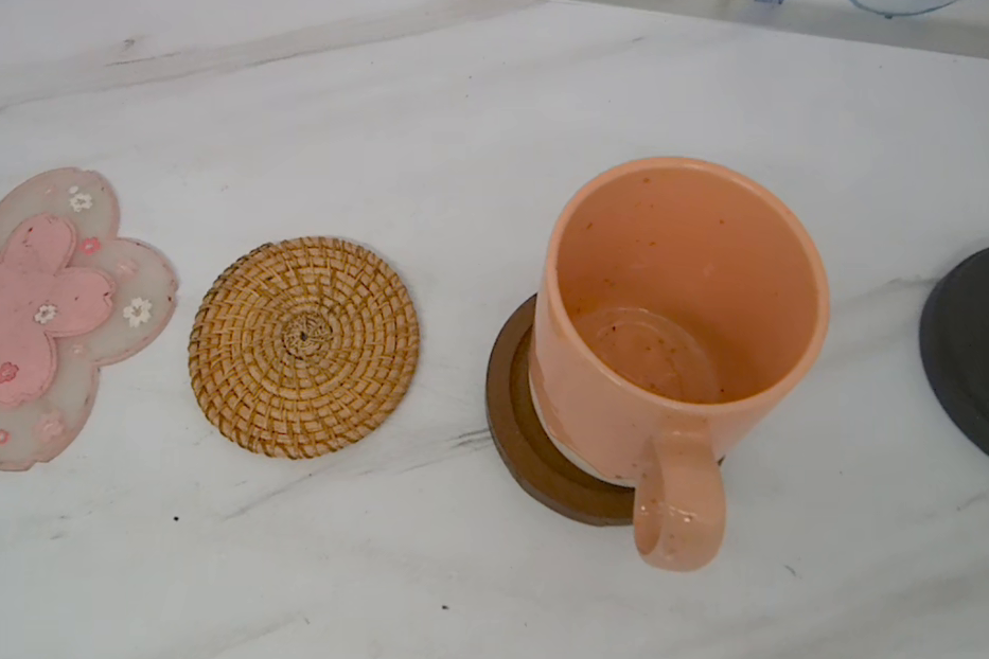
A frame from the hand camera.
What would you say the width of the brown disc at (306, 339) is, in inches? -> Probably around 4.2 in.
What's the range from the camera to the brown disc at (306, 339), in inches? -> That's 13.1 in.
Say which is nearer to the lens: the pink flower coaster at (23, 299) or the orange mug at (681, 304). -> The orange mug is closer to the camera.
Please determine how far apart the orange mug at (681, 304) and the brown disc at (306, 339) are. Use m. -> Roughly 0.168 m in a straight line.
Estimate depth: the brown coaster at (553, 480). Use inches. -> Its depth is about 11.7 in.
